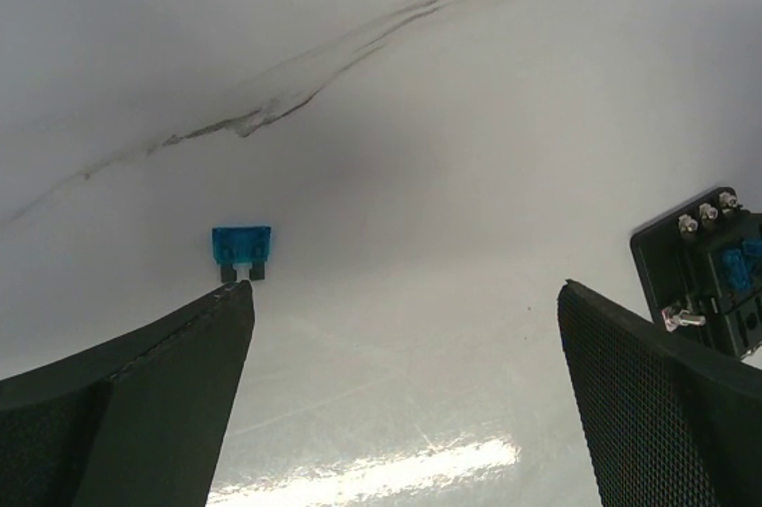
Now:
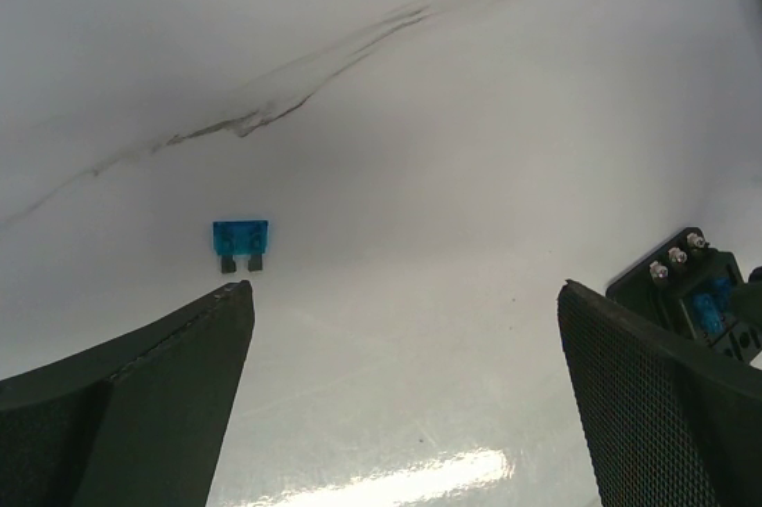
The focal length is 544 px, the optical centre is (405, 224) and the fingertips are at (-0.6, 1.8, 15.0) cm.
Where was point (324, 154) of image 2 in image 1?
[331, 155]
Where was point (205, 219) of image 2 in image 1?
[204, 225]
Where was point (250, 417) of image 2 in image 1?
[250, 433]
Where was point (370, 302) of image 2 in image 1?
[378, 312]
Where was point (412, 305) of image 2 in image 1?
[421, 315]
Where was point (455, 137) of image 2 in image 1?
[469, 137]
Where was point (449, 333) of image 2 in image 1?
[461, 343]
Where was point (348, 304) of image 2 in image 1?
[354, 313]
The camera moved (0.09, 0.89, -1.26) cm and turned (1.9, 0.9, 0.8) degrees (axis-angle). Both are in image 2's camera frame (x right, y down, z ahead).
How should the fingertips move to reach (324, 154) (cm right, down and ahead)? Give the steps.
Same point in image 1: (331, 155)
Lens distortion: small
Corrected for the turn = (331, 155) rotated by (-1.9, -0.9, -0.8) degrees = (322, 174)
Disparity in y = 174 - 154 = 20 px
Pixels from centre = 174 - 224 = -50 px
Depth = (focal length * move down - pixels from centre * move ahead) / disparity = (544 * 0.89 - (-50) * (-1.26)) / 20 = (484.16 - 63) / 20 = 421.16 / 20 = 21.1 cm
Right of the camera = (x - centre x) * depth / focal length = (324 - 405) * 21.1 / 544 = -3.1 cm
Down from the camera = (y - centre y) * depth / focal length = (154 - 224) * 21.1 / 544 = -2.7 cm
Offset = (right, down, depth) - fingertips = (-3.1, -2.7, 21.1) - (-0.6, 1.8, 15.0) = (-2.5, -4.5, 6.1) cm
Is that point where the fingertips would close? no
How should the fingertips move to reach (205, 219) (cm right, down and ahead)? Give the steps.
Same point in image 1: (204, 225)
Lens distortion: small
Corrected for the turn = (204, 225) rotated by (-1.9, -0.9, -0.8) degrees = (194, 246)
Disparity in y = 246 - 219 = 27 px
Pixels from centre = 246 - 224 = 22 px
Depth = (focal length * move down - pixels from centre * move ahead) / disparity = (544 * 0.89 - 22 * (-1.26)) / 27 = (484.16 - (-27.72)) / 27 = 511.88 / 27 = 19.0 cm
Right of the camera = (x - centre x) * depth / focal length = (205 - 405) * 19.0 / 544 = -7.0 cm
Down from the camera = (y - centre y) * depth / focal length = (219 - 224) * 19.0 / 544 = -0.2 cm
Offset = (right, down, depth) - fingertips = (-7.0, -0.2, 19.0) - (-0.6, 1.8, 15.0) = (-6.4, -2.0, 4.0) cm
Is that point where the fingertips would close? no
